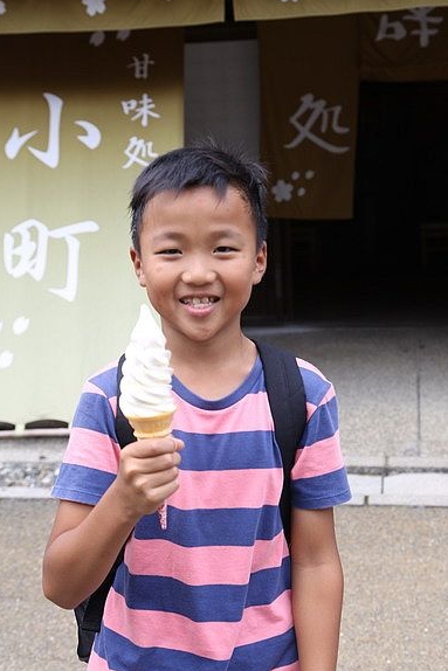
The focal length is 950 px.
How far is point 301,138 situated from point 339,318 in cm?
296

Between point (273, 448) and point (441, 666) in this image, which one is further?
point (441, 666)

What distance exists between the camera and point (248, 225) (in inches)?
68.6

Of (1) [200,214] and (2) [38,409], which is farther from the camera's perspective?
(2) [38,409]

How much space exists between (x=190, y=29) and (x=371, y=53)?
1.72m

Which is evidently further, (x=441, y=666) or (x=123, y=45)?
(x=123, y=45)

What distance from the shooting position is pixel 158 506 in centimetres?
147

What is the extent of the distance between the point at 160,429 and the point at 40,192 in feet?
18.6

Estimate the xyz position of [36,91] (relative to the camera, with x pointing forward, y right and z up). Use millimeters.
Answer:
(6893, -1369, 1783)

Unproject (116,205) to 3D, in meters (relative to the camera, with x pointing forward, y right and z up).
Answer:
(6.78, -0.77, 0.94)

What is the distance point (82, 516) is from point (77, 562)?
98mm

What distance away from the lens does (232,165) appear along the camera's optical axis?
178cm

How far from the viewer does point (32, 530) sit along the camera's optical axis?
5.24 metres

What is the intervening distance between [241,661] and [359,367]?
22.6ft

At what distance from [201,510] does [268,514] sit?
5.4 inches

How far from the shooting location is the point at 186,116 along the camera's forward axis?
29.3 feet

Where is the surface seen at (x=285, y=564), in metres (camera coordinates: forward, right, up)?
(1.80, 0.12, -0.43)

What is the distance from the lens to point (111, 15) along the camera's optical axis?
6.35 meters

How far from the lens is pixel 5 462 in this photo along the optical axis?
20.9 ft

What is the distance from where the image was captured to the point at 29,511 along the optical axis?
5547 mm

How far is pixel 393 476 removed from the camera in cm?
593

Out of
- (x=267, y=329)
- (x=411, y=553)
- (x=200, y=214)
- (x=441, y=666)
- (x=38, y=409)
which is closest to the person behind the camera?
(x=200, y=214)

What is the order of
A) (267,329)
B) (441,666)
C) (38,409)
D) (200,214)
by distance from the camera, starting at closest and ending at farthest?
(200,214) → (441,666) → (38,409) → (267,329)
